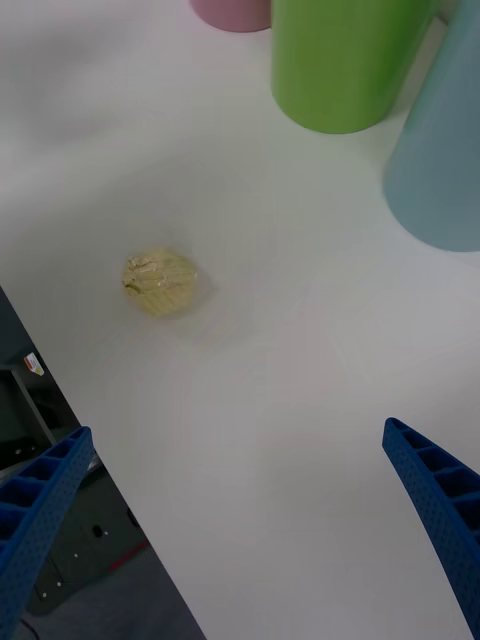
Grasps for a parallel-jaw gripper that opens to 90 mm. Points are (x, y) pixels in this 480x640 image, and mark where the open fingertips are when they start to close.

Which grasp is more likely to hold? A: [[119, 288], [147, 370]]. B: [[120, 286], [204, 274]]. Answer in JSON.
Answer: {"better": "B", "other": "slips"}

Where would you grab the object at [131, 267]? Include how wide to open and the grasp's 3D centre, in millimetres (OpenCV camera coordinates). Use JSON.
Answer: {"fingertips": [[124, 308], [200, 256]], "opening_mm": 86, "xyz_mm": [-69, -38, 370]}

